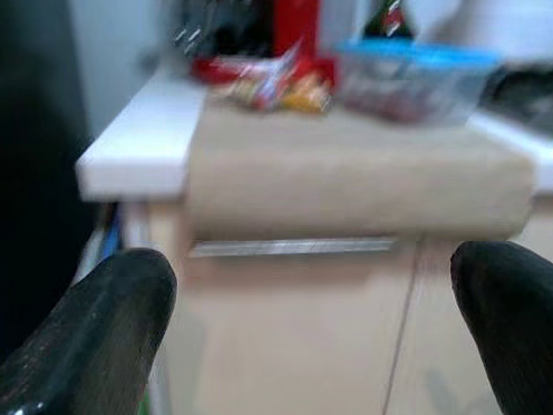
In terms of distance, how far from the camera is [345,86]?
58.3cm

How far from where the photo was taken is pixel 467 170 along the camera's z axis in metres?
0.419

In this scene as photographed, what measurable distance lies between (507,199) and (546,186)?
2.01 inches

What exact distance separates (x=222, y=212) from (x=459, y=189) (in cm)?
21.8

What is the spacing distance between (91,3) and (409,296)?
752 mm

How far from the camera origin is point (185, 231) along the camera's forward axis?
16.31 inches

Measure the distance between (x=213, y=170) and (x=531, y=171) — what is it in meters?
0.298

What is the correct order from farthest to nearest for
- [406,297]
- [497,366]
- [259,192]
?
[406,297], [259,192], [497,366]

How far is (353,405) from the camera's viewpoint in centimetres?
59.4

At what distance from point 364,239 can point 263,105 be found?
0.206 meters

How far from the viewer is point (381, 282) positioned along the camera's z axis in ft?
1.617

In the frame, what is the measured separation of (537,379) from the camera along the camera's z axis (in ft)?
0.233

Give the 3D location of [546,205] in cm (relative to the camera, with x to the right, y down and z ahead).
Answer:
(28.0, -0.2, 46.8)

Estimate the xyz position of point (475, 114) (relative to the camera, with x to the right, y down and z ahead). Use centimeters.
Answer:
(26.7, -12.5, 61.2)

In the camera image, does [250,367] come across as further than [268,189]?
Yes

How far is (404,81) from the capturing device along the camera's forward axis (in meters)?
0.492

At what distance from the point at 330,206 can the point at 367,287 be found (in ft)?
0.438

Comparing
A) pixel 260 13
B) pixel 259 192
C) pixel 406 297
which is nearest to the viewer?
pixel 259 192

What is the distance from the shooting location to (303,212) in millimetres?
403

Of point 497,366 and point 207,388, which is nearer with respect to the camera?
point 497,366

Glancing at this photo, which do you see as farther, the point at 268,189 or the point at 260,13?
the point at 260,13

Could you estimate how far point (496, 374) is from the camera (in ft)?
0.275

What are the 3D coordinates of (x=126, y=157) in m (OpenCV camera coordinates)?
(-0.127, -0.042, 0.385)
